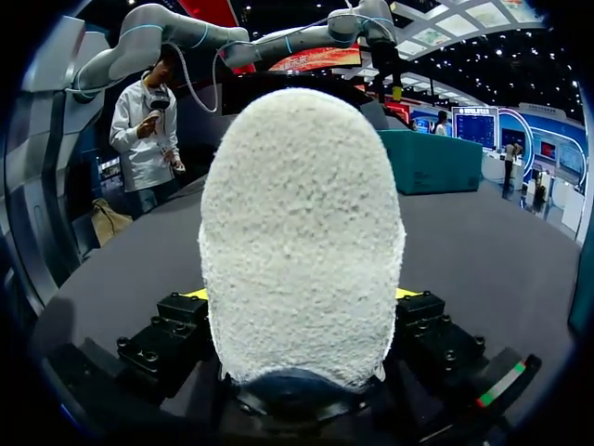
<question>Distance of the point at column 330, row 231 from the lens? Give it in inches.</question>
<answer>2.0 inches</answer>
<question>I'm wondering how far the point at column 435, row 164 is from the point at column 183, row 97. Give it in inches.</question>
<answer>119.0 inches</answer>
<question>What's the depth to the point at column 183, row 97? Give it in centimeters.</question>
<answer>205.4 centimeters</answer>
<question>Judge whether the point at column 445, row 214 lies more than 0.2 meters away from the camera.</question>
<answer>yes</answer>
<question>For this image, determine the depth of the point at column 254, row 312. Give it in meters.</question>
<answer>0.049 meters</answer>
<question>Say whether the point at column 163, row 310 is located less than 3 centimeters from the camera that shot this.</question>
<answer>no</answer>
